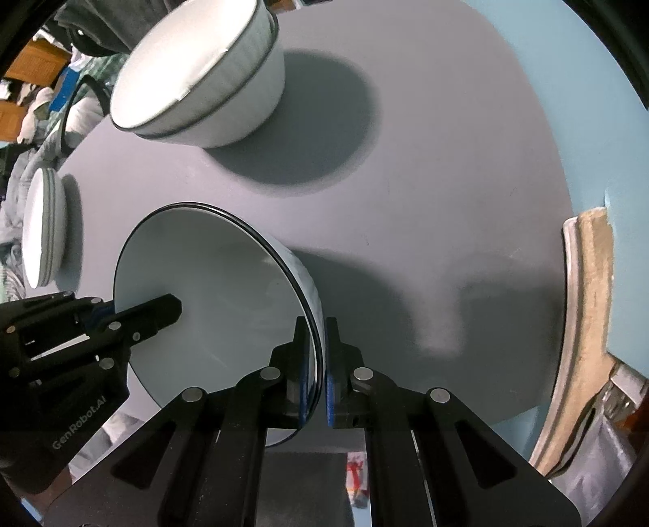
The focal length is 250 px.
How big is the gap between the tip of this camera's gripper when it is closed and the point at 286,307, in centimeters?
2.8

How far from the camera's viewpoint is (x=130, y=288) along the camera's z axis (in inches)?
4.32

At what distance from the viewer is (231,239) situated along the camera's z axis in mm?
135

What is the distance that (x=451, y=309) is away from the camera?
0.521 ft

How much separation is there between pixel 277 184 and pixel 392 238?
0.090 meters

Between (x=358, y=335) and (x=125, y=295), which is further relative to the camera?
(x=358, y=335)

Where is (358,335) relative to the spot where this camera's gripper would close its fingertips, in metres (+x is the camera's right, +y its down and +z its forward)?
(0.031, 0.016, 0.044)

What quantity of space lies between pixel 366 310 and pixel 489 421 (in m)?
0.176

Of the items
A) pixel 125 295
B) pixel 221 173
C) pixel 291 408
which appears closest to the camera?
pixel 291 408

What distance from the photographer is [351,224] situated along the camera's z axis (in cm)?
16.7

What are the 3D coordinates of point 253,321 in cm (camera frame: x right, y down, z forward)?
(-3.8, 3.7, 15.2)

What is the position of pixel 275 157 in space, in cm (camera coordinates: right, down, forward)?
(-2.8, -7.8, 17.1)

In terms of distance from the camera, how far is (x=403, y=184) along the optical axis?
15.7 cm

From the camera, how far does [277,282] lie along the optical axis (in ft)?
0.481

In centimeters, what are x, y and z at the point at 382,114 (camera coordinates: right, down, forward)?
(4.9, -10.7, 15.3)

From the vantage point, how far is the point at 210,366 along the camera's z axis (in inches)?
5.51

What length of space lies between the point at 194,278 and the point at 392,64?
0.214m

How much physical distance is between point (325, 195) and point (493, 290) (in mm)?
143

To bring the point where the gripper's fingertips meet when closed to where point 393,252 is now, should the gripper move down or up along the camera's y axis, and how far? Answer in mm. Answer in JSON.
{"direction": "up", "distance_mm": 44}

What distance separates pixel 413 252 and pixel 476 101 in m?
0.137

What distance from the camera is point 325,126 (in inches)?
6.37

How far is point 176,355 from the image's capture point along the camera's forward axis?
0.418 feet

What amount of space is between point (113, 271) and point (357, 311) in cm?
26.7

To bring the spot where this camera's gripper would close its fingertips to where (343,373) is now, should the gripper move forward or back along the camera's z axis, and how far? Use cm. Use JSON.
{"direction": "back", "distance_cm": 5.1}

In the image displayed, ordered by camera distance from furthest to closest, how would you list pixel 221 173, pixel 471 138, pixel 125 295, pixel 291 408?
1. pixel 221 173
2. pixel 471 138
3. pixel 125 295
4. pixel 291 408

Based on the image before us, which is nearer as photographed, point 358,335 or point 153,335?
point 153,335
